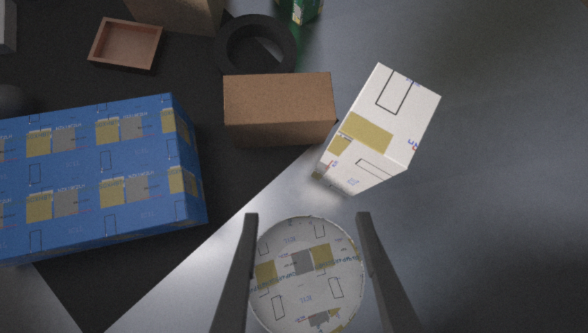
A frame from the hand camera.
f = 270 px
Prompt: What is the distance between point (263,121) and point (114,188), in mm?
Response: 150 millimeters

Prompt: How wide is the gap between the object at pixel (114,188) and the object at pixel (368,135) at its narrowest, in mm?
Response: 132 millimeters

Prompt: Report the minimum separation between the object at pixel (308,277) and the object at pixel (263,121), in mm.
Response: 91 millimeters

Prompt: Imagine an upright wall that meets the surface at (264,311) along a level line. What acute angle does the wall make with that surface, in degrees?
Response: 37 degrees

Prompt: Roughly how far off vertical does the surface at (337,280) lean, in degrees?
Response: 58 degrees

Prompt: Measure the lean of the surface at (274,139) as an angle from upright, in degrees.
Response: 0 degrees

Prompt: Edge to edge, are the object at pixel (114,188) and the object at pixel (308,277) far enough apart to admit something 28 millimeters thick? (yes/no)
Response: Yes

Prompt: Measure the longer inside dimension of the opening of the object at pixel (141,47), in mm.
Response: 68 millimeters

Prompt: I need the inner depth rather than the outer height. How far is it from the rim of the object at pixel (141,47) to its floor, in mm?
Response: 11 millimeters

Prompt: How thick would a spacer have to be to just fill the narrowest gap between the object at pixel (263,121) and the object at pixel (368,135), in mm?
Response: 6 millimeters

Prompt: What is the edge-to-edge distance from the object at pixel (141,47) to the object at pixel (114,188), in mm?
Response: 74 millimeters

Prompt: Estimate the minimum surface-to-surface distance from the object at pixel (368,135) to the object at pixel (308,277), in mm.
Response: 41 millimeters

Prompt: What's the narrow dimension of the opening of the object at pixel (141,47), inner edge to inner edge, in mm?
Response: 55 millimeters

